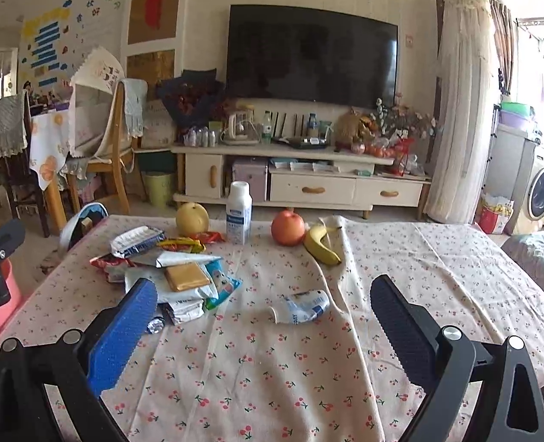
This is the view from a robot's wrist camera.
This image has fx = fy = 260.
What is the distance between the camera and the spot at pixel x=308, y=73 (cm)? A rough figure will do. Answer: 158
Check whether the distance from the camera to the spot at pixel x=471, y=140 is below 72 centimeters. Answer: no
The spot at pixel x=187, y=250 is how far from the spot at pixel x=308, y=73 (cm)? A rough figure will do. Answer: 157
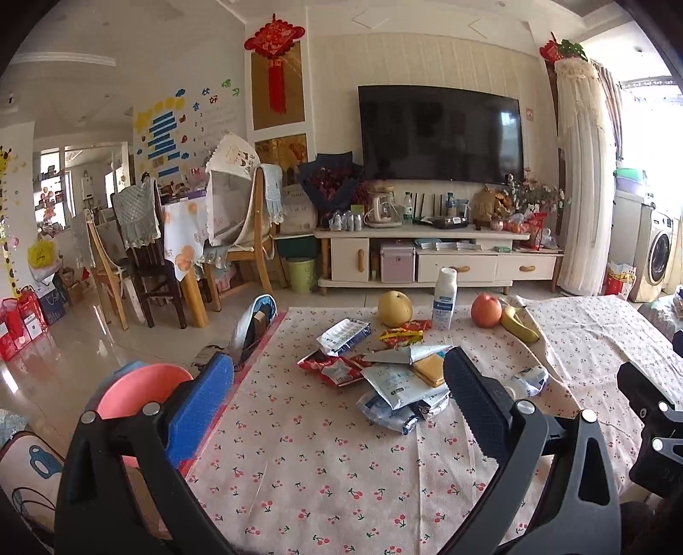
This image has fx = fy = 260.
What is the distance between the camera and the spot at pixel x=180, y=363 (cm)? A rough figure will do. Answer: 117
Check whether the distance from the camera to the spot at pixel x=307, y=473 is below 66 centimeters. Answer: yes
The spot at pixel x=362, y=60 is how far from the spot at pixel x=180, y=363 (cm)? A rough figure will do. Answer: 229
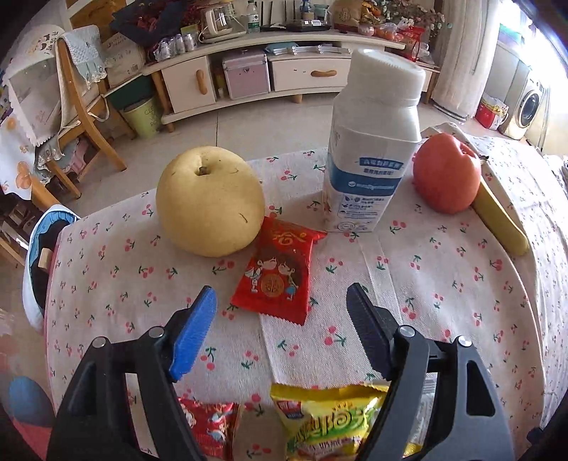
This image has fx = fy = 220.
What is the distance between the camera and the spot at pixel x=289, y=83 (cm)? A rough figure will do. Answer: 95
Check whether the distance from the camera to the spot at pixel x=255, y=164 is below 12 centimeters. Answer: no
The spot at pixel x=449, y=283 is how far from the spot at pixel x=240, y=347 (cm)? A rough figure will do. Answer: 18
